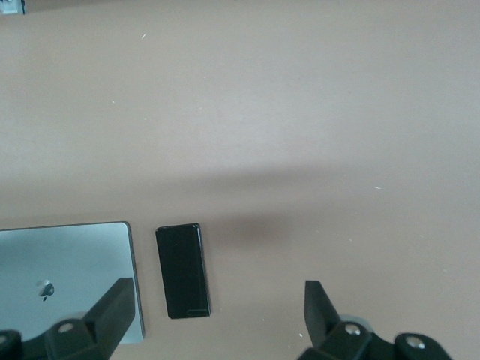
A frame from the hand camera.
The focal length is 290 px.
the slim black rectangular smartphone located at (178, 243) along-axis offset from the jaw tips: 30.1 centimeters
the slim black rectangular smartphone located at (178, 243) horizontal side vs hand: left
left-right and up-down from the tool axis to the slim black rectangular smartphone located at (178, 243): 8.9 centimeters left, 7.7 centimeters down
